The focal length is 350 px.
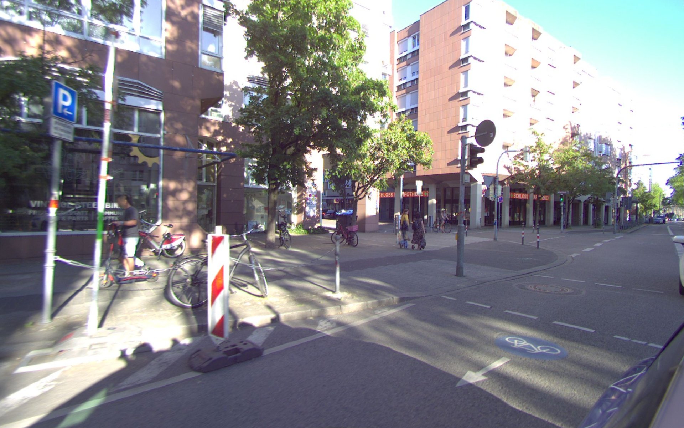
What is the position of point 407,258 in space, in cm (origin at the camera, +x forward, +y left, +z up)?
(1147, -226, -151)

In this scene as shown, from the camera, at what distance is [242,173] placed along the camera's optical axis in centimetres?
1925

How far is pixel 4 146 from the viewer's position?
699 cm

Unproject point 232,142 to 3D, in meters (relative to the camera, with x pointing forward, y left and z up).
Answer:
(18.85, 5.61, 3.44)

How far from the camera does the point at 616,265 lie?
34.0 ft

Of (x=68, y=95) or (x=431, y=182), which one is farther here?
(x=431, y=182)

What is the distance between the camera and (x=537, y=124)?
3812 centimetres

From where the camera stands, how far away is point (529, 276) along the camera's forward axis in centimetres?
863

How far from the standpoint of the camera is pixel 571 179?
30953 mm

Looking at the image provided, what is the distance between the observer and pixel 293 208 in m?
22.3

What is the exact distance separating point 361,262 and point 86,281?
262 inches

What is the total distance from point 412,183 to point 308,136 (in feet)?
111

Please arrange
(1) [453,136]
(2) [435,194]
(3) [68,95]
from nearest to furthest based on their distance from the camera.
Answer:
(3) [68,95], (1) [453,136], (2) [435,194]

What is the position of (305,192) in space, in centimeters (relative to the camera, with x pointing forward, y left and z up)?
(2158, 196, 102)

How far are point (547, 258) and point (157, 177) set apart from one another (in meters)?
12.9

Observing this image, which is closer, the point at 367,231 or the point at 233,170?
the point at 233,170

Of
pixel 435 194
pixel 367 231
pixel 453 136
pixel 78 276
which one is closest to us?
pixel 78 276

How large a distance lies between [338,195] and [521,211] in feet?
93.3

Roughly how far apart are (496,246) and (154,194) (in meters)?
13.3

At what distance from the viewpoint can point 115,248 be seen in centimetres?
672

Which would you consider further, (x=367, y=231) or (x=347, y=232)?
(x=367, y=231)

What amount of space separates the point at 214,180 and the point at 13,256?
10.9 meters

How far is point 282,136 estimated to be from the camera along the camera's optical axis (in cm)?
1249
